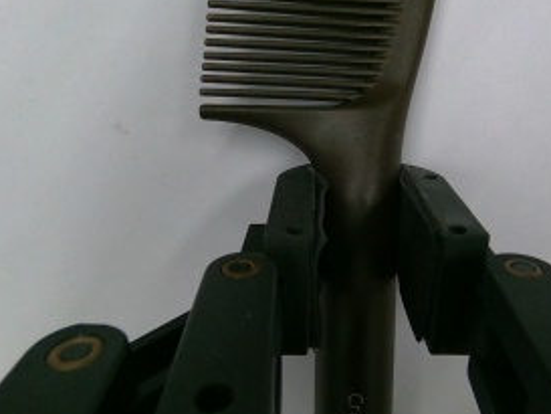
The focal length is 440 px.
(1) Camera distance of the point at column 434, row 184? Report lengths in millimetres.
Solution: The range from the camera to the point at column 434, row 184 is 83 millimetres.
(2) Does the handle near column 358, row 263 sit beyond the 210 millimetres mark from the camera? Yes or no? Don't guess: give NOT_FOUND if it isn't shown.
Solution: No.
